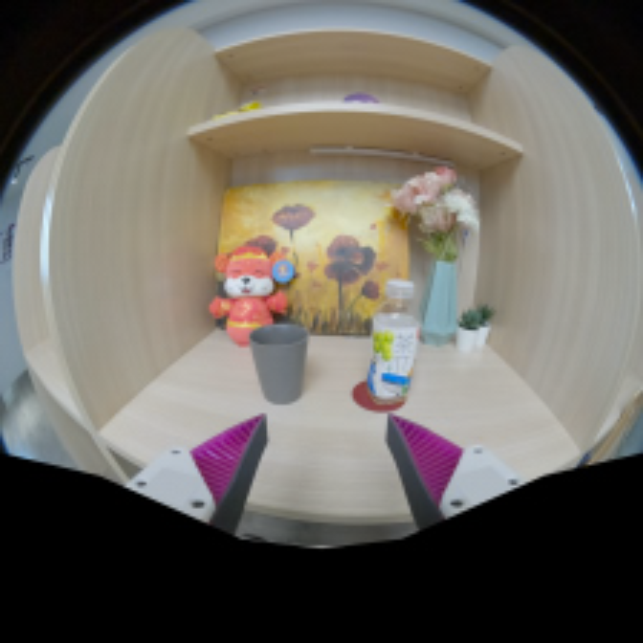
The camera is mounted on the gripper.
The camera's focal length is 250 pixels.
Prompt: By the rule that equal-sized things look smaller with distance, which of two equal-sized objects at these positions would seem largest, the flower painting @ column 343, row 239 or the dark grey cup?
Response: the dark grey cup

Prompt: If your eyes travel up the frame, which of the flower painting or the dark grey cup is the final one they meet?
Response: the flower painting

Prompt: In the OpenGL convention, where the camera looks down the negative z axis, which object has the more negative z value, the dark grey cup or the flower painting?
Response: the flower painting

